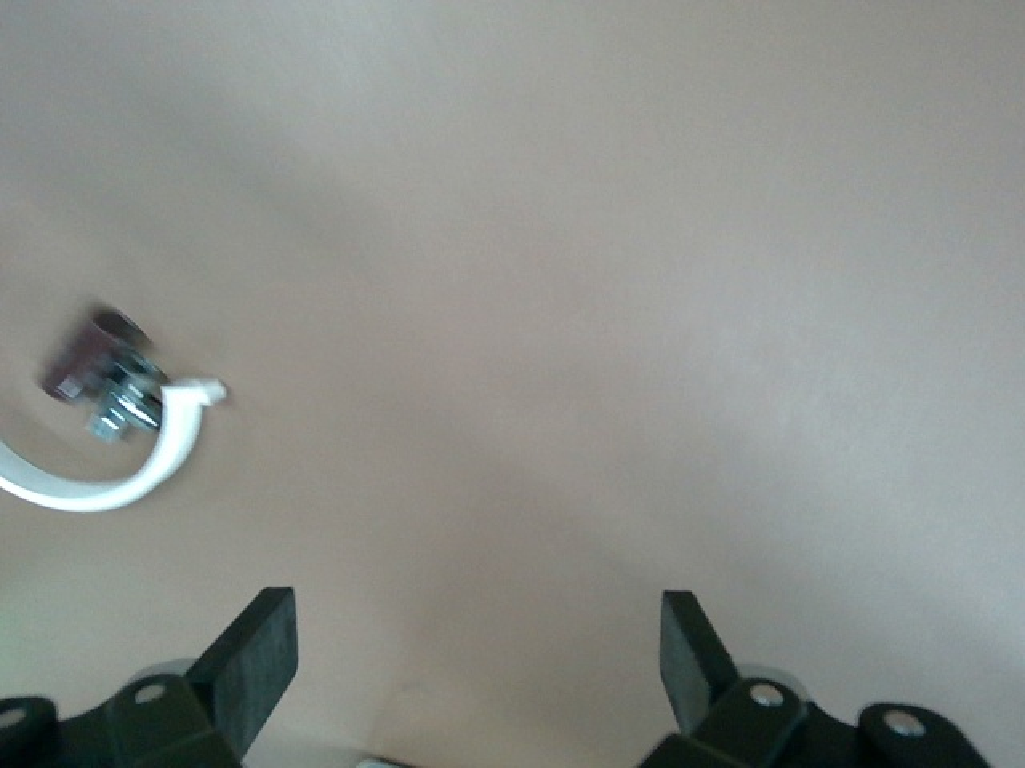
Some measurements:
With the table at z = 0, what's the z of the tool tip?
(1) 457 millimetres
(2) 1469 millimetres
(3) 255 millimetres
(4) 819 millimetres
3

